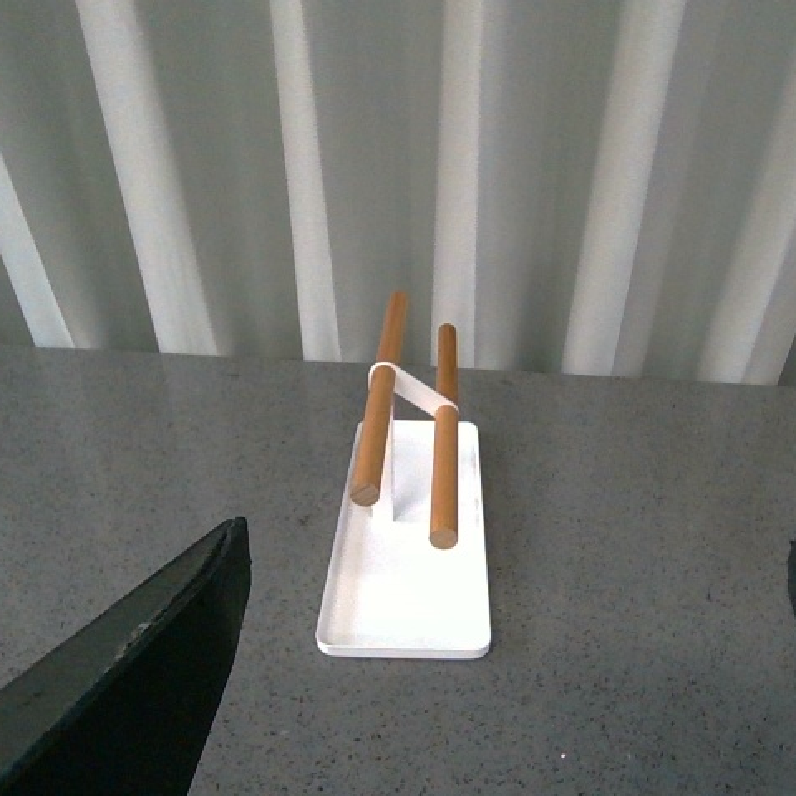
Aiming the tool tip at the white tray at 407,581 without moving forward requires 4 centimetres to the left and 25 centimetres down.
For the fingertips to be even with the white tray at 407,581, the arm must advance 25 centimetres.
